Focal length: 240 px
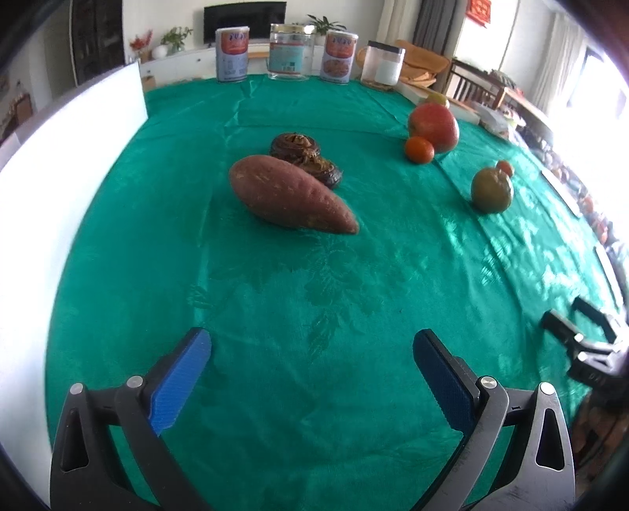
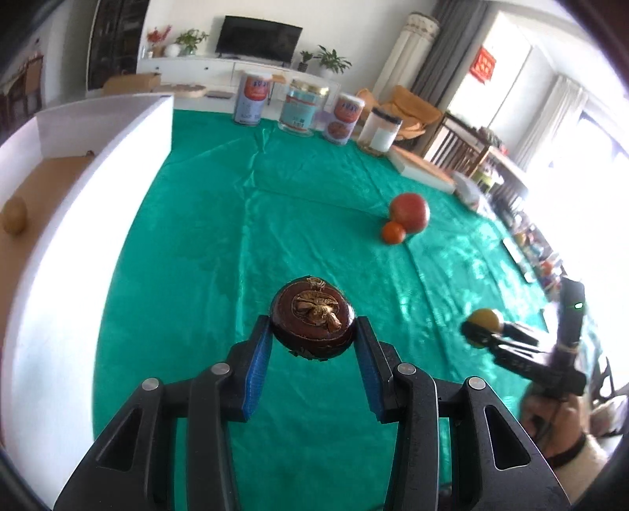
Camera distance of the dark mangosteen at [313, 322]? About 10.8 cm
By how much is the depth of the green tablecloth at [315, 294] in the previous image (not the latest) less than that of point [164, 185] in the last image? 13.6 cm
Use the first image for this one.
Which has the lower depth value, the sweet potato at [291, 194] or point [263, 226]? The sweet potato at [291, 194]
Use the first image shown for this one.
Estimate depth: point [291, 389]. About 10.5 cm
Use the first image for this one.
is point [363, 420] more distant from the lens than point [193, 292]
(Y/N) N
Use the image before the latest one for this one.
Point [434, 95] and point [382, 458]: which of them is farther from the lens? Point [434, 95]
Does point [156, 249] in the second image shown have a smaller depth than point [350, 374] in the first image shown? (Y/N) N
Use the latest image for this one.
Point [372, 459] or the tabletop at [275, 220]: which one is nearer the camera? Point [372, 459]
